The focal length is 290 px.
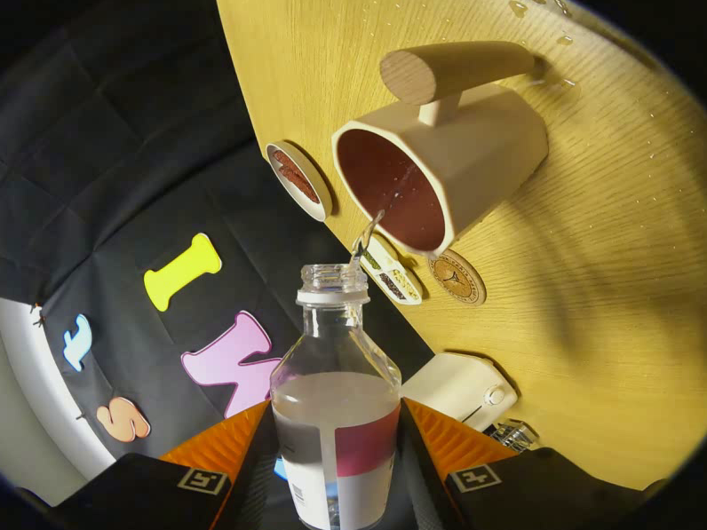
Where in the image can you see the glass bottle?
(336, 415)

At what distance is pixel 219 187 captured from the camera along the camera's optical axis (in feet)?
2.974

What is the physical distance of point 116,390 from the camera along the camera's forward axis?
688mm

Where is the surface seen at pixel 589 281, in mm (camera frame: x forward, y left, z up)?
(171, -184, -10)

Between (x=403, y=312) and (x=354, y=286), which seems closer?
(x=354, y=286)

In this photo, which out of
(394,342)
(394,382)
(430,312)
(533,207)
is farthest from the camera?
(394,342)

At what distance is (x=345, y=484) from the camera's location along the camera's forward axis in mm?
98

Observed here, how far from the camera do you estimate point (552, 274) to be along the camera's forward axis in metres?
0.206

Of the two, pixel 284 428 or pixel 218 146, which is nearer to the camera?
pixel 284 428

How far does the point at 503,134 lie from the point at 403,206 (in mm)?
72

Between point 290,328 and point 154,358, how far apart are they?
1.596ft

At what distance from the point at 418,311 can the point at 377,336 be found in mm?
227

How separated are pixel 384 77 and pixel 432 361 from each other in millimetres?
558

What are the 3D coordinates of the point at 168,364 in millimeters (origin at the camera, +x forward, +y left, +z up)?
(719, 574, -344)

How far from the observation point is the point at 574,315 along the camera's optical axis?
0.204 metres

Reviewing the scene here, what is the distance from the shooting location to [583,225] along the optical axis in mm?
152

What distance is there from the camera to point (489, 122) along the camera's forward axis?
0.099 meters

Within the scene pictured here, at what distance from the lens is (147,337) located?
0.747 metres
